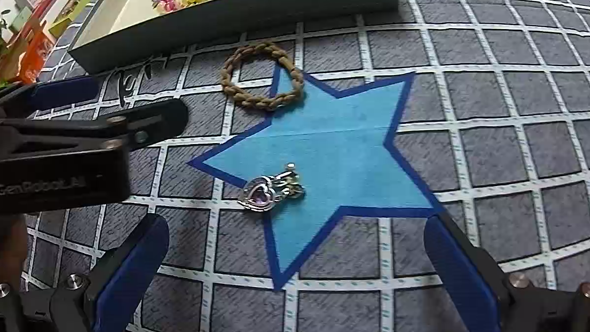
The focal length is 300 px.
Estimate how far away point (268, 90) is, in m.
0.185
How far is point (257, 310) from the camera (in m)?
0.123
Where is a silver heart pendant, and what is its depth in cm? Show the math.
Position in the image: (271, 190)
Endpoints: (240, 204), (299, 178)
Size in the image = sqrt((299 - 240)^2 + (204 - 178)^2) = 64 px
Real size: about 3.3 cm
Depth = focal length * real size / size in the image = 300 * 3.3 / 64 = 15.5 cm
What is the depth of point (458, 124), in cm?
14.8
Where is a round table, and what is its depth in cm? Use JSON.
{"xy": [550, 138], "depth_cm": 12.9}
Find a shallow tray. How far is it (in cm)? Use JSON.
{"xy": [253, 5], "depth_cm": 19.6}
